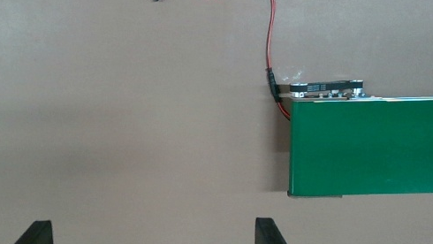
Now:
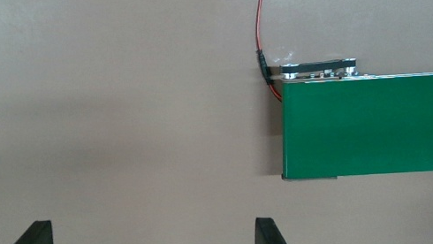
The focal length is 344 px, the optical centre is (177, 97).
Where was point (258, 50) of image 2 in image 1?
[268, 68]
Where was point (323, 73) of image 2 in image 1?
[331, 93]
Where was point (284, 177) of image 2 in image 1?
[289, 193]
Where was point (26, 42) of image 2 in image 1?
[40, 51]
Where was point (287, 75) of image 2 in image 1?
[296, 94]
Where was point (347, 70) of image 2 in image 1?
[354, 91]
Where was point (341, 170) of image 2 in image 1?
[347, 189]
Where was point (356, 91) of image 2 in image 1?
[363, 112]
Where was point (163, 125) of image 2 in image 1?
[171, 137]
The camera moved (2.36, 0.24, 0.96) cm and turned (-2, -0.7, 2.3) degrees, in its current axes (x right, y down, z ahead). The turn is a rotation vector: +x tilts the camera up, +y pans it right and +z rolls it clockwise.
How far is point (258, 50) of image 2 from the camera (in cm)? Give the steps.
In image 1: (268, 68)
Lens distortion: small
With the camera's turn undone = (268, 68) rotated by (2, 0.7, -2.3) degrees = (271, 52)
Parallax in x = 271 - 258 = 13 px
Pixels from centre = 271 - 177 = 94 px
Depth = (focal length * move right - pixels from centre * move ahead) / parallax = (344 * 2.36 - 94 * 0.96) / 13 = (811.84 - 90.24) / 13 = 721.6 / 13 = 55.5 cm
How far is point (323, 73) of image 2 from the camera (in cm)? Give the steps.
In image 1: (331, 93)
Lens distortion: small
With the camera's turn undone = (331, 93) rotated by (2, 0.7, -2.3) degrees = (336, 75)
Parallax in x = 336 - 323 = 13 px
Pixels from centre = 336 - 177 = 159 px
Depth = (focal length * move right - pixels from centre * move ahead) / parallax = (344 * 2.36 - 159 * 0.96) / 13 = (811.84 - 152.64) / 13 = 659.2 / 13 = 50.7 cm
